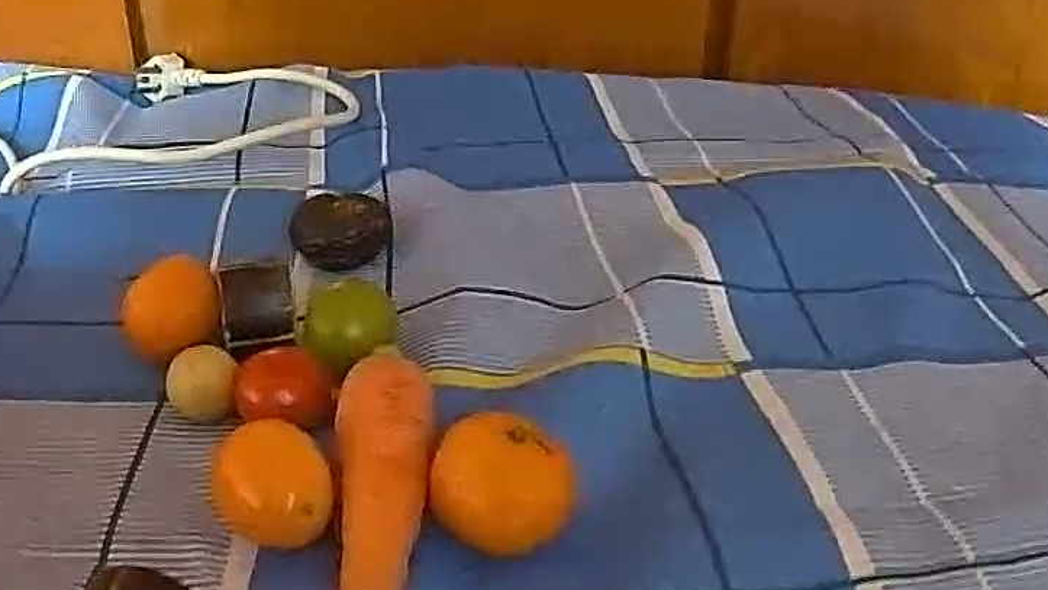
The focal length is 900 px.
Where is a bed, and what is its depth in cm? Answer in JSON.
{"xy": [995, 400], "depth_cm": 29.1}
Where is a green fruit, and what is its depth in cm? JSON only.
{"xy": [350, 321], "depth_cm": 29.4}
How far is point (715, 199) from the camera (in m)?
0.413
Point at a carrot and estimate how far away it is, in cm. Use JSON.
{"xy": [383, 487], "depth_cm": 23.3}
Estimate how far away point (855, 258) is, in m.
0.369
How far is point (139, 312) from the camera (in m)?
0.296
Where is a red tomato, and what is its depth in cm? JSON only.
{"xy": [283, 380], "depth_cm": 27.6}
